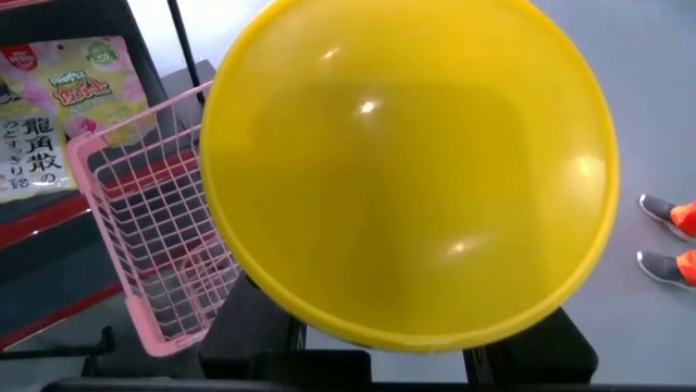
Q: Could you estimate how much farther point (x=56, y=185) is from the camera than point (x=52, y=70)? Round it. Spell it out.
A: three inches
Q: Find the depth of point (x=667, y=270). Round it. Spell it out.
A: forty-three inches
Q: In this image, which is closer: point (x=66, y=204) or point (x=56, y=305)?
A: point (x=66, y=204)
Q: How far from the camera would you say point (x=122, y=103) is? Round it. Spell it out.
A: twenty-five inches
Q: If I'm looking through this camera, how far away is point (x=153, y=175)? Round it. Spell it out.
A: twenty-eight inches
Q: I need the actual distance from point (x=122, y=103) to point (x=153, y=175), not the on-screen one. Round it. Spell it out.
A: six inches
